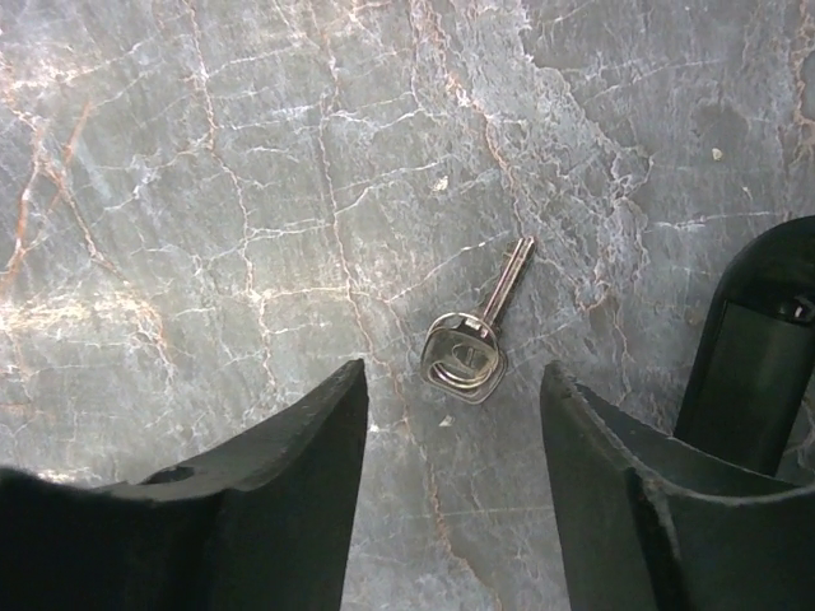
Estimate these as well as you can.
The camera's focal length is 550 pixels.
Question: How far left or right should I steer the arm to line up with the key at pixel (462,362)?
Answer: Right by 3mm

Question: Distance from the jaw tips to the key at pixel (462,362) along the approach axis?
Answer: 12mm

